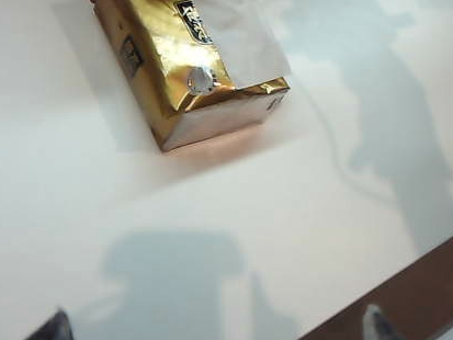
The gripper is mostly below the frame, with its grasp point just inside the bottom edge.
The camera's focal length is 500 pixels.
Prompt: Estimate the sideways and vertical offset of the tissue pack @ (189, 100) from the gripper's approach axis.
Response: 46mm to the left / 68mm down

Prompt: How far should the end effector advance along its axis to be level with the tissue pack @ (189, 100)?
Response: 245mm

